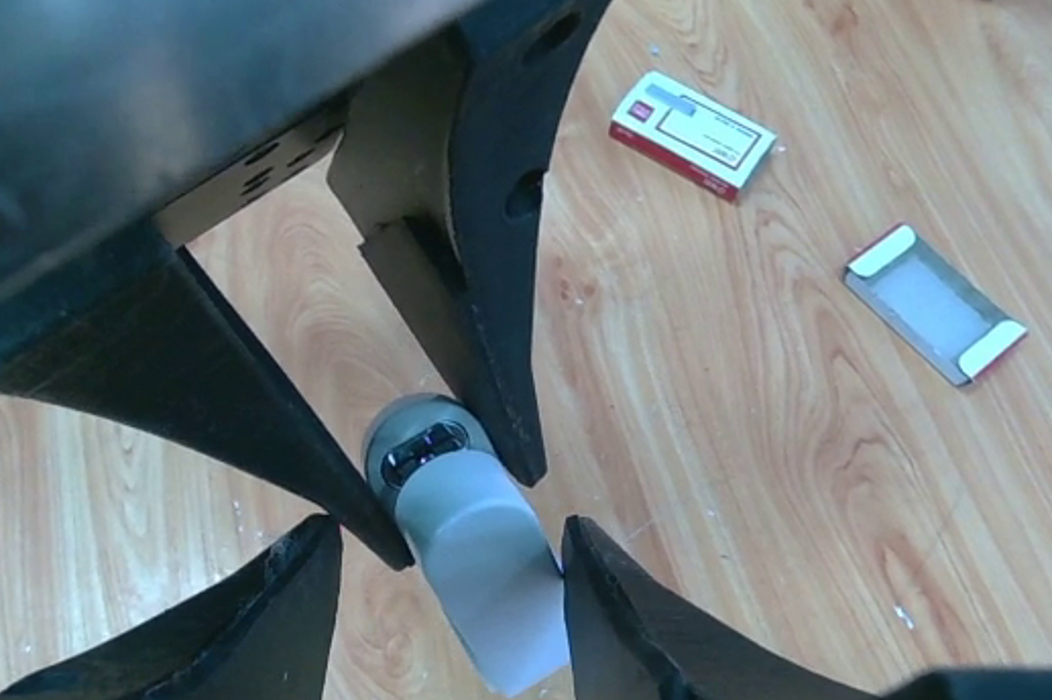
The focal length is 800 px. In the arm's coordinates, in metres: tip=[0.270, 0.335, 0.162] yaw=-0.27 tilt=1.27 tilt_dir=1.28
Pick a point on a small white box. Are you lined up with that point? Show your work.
Small white box: pixel (664, 121)
Spot straight below the gripper: (450, 536)
Offset right in the image ≈ 0.100 m
Offset up in the image ≈ 0.236 m
Image right, in the arm's axes = (cos(yaw), sin(yaw)) = (cos(-0.27), sin(-0.27)) = (0.964, -0.267)
Image up, in the arm's axes = (-sin(yaw), cos(yaw)) = (0.267, 0.964)
Move = offset right * image right + offset up * image up = 0.100 * (0.964, -0.267) + 0.236 * (0.267, 0.964) = (0.159, 0.201) m
New position = tip + move = (0.270, 0.335) + (0.159, 0.201) = (0.429, 0.536) m
Length of the move = sqrt(0.159^2 + 0.201^2) = 0.256 m
Lined up (within 0.02 m)? 0.256 >= 0.02, so no
